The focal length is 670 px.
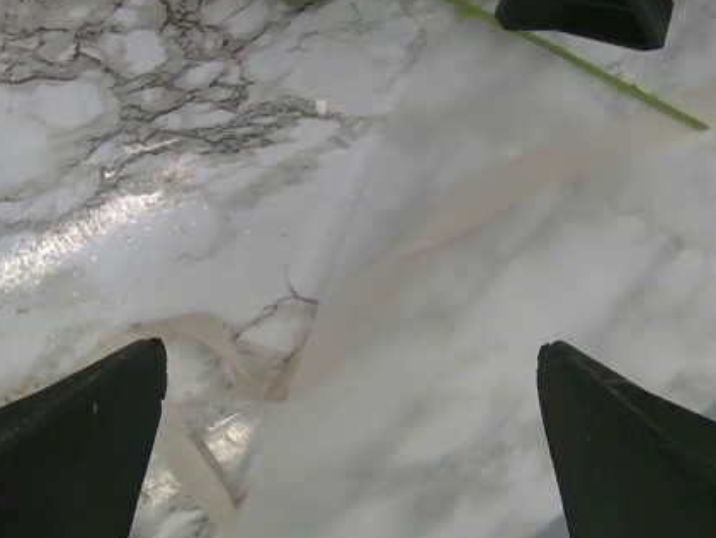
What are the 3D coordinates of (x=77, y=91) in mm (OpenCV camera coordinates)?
(-140, -89, 336)

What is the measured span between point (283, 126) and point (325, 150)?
26 millimetres

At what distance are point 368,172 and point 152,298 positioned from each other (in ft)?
0.442

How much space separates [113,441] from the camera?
123 millimetres

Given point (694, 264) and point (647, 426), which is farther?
point (694, 264)

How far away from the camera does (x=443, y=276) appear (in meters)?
0.389

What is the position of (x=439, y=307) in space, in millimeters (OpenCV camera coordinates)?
(48, 22, 389)

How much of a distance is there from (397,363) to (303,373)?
5.5 centimetres

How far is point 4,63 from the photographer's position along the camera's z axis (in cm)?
32.7

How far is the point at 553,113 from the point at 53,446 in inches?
14.23

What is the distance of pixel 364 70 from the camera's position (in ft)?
1.214

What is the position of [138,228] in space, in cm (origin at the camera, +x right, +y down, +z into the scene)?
(-11.3, -2.1, 34.7)

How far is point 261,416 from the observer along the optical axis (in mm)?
368

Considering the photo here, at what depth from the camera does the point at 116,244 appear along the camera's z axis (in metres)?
0.345

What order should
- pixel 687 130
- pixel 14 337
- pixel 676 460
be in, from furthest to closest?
pixel 687 130 → pixel 14 337 → pixel 676 460

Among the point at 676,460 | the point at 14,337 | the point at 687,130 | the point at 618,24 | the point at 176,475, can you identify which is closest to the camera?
the point at 676,460

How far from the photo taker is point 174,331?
1.156ft

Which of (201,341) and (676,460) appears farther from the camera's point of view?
(201,341)

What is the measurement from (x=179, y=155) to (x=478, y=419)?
23.0cm

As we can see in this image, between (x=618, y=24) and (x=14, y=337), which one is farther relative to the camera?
(x=14, y=337)

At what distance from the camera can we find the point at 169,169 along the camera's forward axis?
13.73 inches

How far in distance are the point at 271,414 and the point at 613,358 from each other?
219mm

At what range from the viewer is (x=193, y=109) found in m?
0.349
